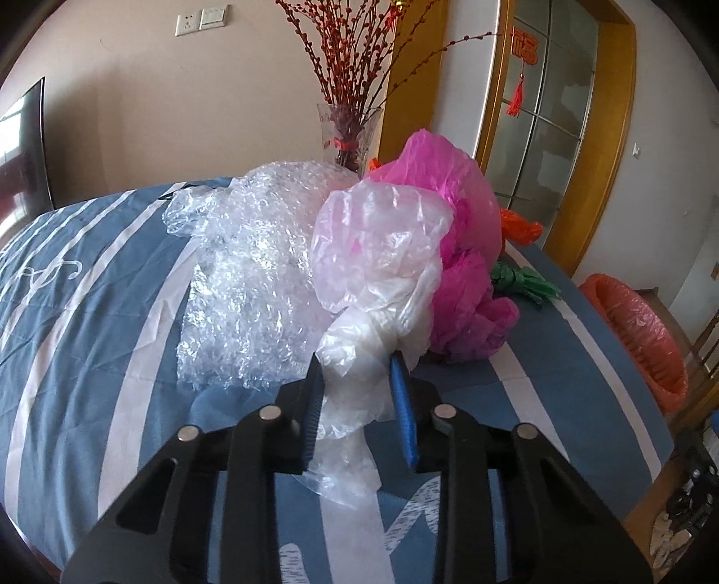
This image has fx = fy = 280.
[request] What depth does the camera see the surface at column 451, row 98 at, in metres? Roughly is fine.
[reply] 0.71 metres
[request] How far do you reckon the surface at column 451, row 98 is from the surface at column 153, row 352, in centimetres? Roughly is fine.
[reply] 99 centimetres
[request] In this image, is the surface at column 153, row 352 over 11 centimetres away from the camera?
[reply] yes
